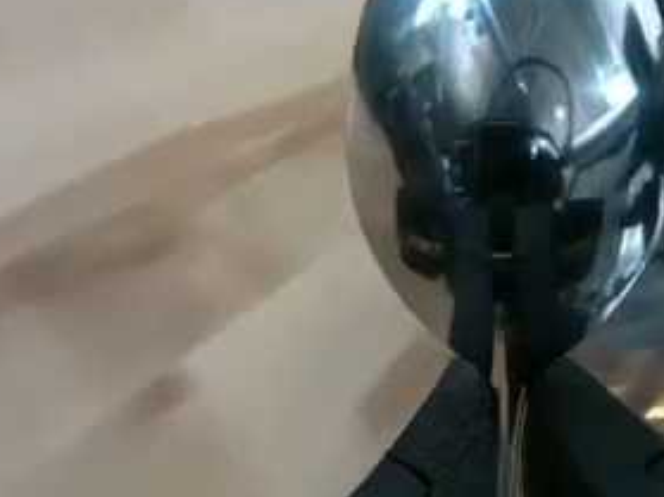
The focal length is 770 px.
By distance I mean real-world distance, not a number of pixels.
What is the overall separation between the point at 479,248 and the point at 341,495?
0.533ft

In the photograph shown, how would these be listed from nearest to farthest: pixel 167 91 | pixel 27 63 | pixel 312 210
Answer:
1. pixel 27 63
2. pixel 167 91
3. pixel 312 210

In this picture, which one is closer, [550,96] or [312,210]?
[550,96]

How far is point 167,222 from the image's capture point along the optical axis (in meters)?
0.24

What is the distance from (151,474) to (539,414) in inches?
5.50

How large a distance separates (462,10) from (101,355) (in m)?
0.15

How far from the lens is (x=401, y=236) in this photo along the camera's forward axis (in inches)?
3.84

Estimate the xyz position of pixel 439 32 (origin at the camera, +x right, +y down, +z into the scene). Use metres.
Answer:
(0.013, -0.026, 0.091)

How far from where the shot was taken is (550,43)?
0.289ft

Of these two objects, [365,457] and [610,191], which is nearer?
[610,191]

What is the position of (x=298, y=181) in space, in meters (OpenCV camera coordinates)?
(-0.012, -0.025, 0.291)

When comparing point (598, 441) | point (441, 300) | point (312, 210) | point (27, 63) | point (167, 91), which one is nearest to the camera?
point (598, 441)

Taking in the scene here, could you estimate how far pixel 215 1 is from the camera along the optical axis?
31.0 centimetres

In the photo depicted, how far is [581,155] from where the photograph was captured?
8.8 cm

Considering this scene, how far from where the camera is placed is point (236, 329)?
9.41 inches

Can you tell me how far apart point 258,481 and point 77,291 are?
0.07 m

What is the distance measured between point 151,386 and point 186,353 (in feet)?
0.05

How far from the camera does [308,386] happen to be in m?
0.25

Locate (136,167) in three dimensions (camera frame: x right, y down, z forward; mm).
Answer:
(-59, -25, 245)

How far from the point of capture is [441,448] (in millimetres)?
75

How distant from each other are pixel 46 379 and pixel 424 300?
0.419 ft

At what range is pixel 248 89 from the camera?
11.71 inches

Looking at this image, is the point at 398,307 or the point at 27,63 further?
the point at 398,307
